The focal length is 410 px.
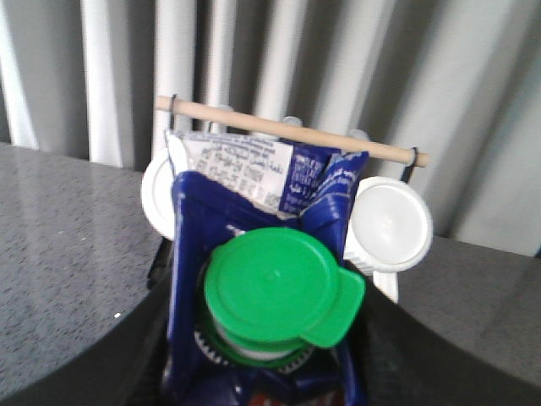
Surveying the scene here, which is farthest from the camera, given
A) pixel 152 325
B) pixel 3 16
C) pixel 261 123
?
pixel 3 16

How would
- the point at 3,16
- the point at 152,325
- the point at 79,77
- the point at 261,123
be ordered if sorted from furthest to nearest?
the point at 79,77, the point at 3,16, the point at 261,123, the point at 152,325

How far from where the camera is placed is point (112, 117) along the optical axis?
0.532 m

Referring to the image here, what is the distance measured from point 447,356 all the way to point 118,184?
1.752 feet

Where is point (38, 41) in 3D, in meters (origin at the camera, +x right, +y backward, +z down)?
(-0.277, -0.498, -0.171)

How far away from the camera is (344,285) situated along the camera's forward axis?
0.282ft

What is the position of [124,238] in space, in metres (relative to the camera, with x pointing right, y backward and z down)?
(-0.164, -0.467, 0.061)

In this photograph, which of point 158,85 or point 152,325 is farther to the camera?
point 158,85

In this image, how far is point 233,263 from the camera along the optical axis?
0.086 m

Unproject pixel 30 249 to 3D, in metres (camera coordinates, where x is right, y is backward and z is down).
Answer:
(-0.248, -0.431, 0.067)

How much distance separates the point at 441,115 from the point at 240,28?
0.252 metres

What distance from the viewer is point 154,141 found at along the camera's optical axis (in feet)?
1.813

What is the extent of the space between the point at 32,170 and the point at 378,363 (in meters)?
0.574

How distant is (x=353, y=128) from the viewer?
1.661 feet

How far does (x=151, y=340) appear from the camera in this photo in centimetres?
7.7

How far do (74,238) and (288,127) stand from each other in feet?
0.874

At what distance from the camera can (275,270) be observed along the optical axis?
8.6 centimetres

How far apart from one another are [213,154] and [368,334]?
0.169 feet

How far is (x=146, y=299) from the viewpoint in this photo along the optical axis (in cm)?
9.1

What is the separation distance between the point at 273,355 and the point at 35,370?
0.324 meters

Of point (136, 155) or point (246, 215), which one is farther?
point (136, 155)

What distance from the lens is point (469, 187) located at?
572 mm

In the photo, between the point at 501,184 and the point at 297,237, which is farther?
the point at 501,184
